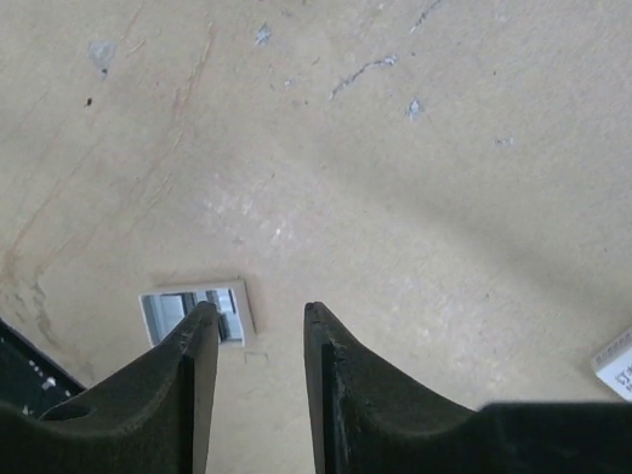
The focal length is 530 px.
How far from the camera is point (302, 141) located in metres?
0.231

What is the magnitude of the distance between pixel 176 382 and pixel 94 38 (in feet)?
0.721

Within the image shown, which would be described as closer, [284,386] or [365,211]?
[365,211]

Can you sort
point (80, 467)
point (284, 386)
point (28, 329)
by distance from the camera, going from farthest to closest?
point (28, 329), point (284, 386), point (80, 467)

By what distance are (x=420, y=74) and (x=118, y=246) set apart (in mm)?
171

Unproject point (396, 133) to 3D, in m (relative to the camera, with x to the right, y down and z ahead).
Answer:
(0.032, -0.042, 0.220)

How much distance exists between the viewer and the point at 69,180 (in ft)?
0.892

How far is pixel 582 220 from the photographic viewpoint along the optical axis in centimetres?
20.7

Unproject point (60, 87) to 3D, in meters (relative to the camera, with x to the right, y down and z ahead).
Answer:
(-0.131, -0.077, 0.261)

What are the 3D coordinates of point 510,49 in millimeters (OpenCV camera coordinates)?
(70, -68, 201)

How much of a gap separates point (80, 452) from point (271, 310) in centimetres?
21.3

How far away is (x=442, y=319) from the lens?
23.1 cm

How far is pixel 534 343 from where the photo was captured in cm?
22.2

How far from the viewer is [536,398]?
227mm

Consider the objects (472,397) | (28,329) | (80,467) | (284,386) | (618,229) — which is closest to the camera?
(80,467)

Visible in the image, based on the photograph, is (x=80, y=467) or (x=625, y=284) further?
(x=625, y=284)

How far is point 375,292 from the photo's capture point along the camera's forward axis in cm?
23.7

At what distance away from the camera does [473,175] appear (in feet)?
0.703

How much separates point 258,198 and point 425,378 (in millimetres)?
111

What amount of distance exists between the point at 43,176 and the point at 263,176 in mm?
131

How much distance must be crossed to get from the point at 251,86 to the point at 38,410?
24.4 cm

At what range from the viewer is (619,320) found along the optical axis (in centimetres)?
21.1

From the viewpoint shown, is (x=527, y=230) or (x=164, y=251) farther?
(x=164, y=251)
